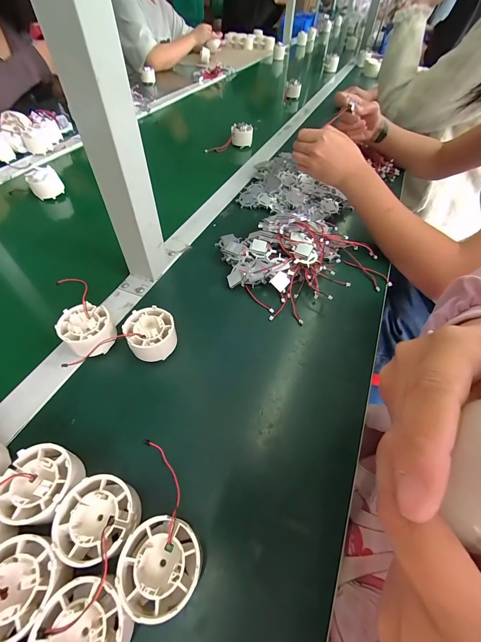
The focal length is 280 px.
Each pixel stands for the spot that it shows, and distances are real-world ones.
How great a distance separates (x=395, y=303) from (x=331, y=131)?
359mm

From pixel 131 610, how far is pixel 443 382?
215mm

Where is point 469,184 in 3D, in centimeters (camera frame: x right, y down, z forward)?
(60.7, -36.3, 74.0)

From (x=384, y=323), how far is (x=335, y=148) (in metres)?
0.35

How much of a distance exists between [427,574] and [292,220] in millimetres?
389

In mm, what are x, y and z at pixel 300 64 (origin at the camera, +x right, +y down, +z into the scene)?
(442, -1875, 2044)

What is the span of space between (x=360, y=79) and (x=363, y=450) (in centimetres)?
160.6

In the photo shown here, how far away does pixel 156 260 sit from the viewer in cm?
37.8

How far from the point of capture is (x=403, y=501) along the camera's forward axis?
0.283ft

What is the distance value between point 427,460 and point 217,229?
44.4 centimetres

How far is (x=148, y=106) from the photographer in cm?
90.2

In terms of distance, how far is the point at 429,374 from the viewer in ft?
0.35

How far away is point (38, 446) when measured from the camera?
0.732ft

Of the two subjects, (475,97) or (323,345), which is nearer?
(323,345)

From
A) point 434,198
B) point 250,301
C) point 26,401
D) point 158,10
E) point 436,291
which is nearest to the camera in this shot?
point 26,401

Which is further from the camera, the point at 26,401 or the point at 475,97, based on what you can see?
the point at 475,97

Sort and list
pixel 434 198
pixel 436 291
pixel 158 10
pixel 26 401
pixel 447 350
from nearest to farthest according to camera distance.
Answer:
pixel 447 350 < pixel 26 401 < pixel 436 291 < pixel 434 198 < pixel 158 10

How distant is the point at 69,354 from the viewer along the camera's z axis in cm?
31.0

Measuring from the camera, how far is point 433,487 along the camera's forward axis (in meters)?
0.08

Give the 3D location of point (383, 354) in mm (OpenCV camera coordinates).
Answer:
(311, 72, 606)

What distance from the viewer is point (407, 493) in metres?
0.09

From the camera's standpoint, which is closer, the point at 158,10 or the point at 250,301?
the point at 250,301

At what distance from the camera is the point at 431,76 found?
0.67 metres
